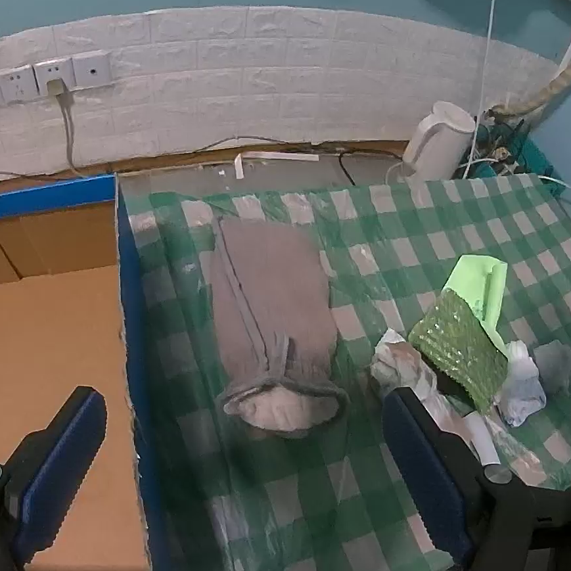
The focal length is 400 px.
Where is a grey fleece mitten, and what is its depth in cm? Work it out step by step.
Pixel: (275, 328)
Endpoints: (216, 328), (334, 321)
Span in the image = √((334 − 216)² + (328 − 321)²) = 118 px
True span ≈ 9.3 cm
Depth = focal length × true span ÷ span in the image = 400 × 9.3 ÷ 118 = 31.5 cm
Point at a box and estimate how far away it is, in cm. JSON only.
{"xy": [5, 301], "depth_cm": 34.7}
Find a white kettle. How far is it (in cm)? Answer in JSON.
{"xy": [439, 144], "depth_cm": 84.3}
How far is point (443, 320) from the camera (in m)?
0.32
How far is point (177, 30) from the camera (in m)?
0.70
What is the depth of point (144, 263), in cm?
37.6
